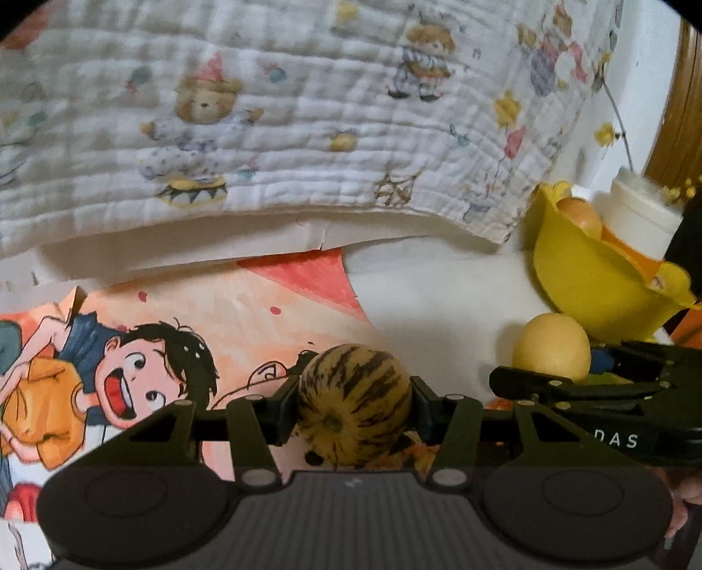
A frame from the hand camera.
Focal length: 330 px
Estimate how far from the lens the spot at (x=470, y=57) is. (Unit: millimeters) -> 149 millimeters
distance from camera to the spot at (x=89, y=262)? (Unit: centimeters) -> 13.6 centimeters
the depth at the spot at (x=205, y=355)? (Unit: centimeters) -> 17.9 centimeters
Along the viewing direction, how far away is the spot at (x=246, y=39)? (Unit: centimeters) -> 10.4 centimeters
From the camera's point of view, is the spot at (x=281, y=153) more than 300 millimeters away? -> No
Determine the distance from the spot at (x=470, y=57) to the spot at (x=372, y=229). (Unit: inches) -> 5.7 inches
